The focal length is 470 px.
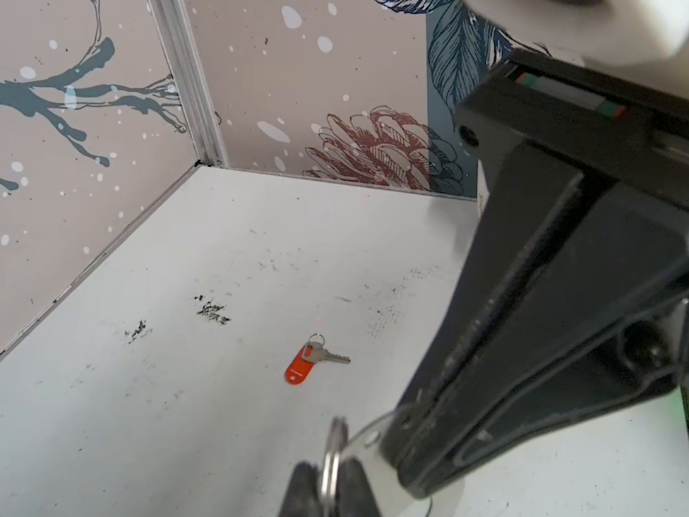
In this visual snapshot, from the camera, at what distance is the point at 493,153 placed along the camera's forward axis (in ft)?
0.453

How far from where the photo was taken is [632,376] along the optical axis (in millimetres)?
127

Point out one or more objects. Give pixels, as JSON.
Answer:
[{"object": "ring", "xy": [334, 452]}]

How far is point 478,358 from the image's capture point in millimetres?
112

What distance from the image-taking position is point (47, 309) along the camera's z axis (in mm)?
654

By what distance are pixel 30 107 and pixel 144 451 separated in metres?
0.433

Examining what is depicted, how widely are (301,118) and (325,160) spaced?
0.083 metres

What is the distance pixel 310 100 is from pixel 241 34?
5.77 inches

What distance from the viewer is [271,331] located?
1.844 feet

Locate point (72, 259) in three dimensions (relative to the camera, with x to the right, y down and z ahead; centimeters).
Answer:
(-40.2, -0.1, 68.6)

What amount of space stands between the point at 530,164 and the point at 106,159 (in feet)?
2.412

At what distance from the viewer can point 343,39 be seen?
66.5 cm

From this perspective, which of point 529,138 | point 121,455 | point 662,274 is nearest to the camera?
point 662,274

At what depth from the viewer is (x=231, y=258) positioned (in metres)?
0.660

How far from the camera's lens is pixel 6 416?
51.6 cm

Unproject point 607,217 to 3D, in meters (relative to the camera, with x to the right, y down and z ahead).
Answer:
(0.055, -0.009, 0.103)

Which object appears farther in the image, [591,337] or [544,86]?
[544,86]

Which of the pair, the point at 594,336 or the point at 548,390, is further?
the point at 548,390
